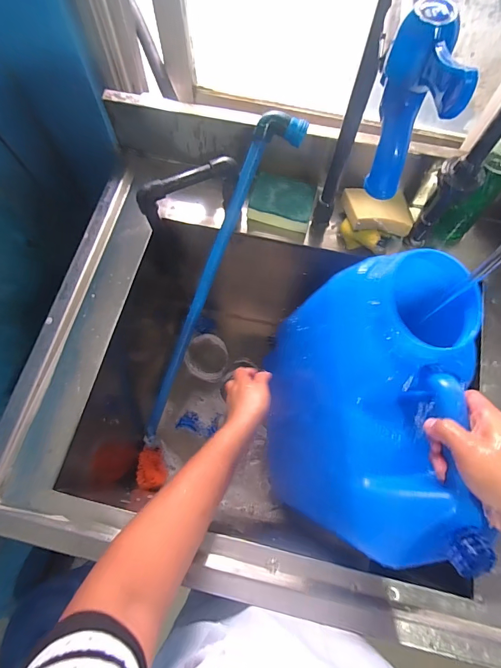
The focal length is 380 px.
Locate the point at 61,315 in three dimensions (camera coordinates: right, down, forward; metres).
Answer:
(-0.268, -0.026, 0.533)

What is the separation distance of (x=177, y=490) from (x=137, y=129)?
0.548 metres

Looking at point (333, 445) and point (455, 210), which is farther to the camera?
point (455, 210)

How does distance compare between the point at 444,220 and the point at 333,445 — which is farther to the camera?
the point at 444,220

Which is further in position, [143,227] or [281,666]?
[143,227]

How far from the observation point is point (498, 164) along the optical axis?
1.536ft

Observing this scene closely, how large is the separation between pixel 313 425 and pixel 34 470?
348mm

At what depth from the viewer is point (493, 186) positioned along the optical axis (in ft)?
1.584

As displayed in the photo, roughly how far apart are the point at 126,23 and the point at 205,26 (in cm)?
12.4

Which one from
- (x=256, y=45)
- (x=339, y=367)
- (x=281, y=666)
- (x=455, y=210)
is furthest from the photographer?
(x=256, y=45)

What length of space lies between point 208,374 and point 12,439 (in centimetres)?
42.3

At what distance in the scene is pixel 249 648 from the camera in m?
0.293

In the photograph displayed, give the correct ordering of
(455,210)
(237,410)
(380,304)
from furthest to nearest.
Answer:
(455,210) → (237,410) → (380,304)

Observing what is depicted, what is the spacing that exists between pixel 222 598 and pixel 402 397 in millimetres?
321

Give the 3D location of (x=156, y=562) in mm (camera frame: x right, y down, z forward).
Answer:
(-85, 207, 340)

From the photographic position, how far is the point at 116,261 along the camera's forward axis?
0.572 m

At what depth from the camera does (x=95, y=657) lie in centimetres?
24.7

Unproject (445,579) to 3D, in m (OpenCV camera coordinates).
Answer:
(0.232, 0.292, 0.447)

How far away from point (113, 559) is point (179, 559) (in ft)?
0.206

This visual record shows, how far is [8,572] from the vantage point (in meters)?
0.899

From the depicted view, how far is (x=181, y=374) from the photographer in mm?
832

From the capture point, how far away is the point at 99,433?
24.51 inches

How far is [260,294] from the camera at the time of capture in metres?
0.884
